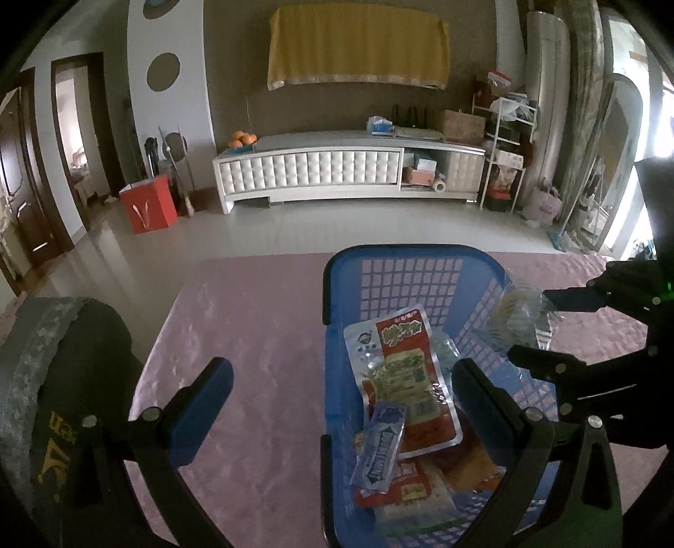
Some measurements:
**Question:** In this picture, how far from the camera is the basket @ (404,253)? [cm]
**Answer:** That's 24.8 centimetres.

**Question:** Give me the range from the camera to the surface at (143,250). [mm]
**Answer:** Close to 1269 millimetres.

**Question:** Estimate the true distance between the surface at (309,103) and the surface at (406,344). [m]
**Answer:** approx 1.682 metres

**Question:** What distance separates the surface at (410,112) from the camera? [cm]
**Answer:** About 141.5 centimetres from the camera.

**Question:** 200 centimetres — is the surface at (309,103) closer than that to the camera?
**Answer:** yes

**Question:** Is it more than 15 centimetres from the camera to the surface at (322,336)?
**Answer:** yes

